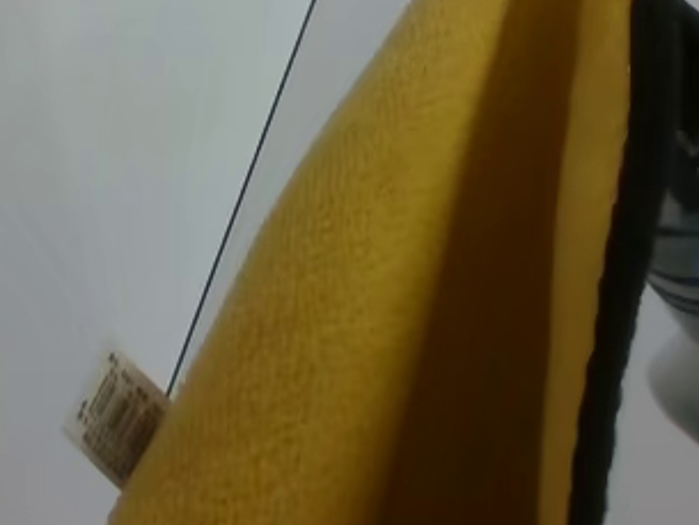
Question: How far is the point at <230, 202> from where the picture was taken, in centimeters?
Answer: 105.2 cm

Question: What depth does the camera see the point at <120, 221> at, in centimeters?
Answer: 90.7 cm

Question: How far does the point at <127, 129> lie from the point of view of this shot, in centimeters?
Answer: 89.4 cm

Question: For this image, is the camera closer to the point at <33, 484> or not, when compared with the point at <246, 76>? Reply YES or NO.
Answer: YES

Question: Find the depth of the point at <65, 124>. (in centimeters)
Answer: 82.7 cm

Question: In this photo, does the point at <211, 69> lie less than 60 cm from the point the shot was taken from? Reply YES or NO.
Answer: NO

